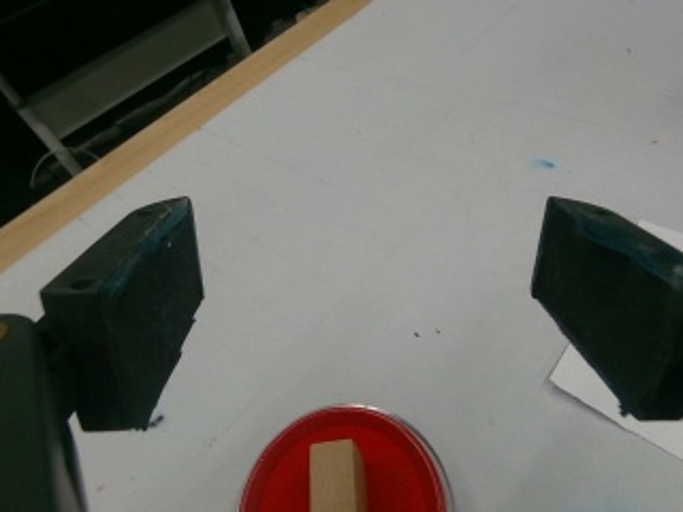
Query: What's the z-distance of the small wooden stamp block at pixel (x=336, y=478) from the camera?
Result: 14.8 centimetres
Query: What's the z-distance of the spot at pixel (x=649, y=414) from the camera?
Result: 7.7 centimetres
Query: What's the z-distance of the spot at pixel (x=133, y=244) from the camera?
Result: 8.3 centimetres
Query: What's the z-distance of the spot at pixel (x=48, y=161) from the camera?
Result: 149.7 centimetres
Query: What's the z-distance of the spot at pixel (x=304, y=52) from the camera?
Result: 44.0 centimetres
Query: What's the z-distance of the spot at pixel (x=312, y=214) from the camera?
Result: 28.9 centimetres
